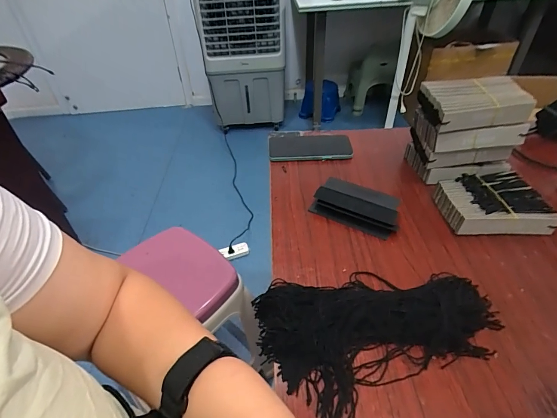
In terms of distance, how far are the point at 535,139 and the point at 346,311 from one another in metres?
0.61

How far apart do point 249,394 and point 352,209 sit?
334mm

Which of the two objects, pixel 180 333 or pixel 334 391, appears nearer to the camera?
pixel 180 333

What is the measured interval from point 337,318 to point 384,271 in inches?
4.36

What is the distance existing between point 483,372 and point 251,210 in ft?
4.18

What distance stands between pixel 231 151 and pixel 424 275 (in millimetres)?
1563

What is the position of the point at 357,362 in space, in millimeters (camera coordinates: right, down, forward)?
(82, 162, 355)

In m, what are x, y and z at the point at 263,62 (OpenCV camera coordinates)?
(-0.089, -0.836, 1.831)

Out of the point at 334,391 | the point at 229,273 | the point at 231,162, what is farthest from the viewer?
the point at 231,162

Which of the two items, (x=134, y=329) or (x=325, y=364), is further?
(x=325, y=364)

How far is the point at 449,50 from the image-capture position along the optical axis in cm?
177.8

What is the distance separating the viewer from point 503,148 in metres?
0.52

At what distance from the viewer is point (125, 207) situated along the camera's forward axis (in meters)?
1.94

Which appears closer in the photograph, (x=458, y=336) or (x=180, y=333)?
(x=180, y=333)

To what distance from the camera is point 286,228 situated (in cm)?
49.7

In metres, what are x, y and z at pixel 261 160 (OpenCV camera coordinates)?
(-0.085, -0.238, 1.590)

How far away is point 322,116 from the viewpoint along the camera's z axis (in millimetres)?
2174

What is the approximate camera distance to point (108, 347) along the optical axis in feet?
0.86

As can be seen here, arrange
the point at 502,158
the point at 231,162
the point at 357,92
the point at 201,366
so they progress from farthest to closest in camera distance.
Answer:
1. the point at 357,92
2. the point at 231,162
3. the point at 502,158
4. the point at 201,366

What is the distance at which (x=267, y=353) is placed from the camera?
36.2 centimetres

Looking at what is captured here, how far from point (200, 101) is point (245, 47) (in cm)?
86.4

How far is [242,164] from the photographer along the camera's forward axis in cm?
172.3

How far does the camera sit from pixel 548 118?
2.171ft
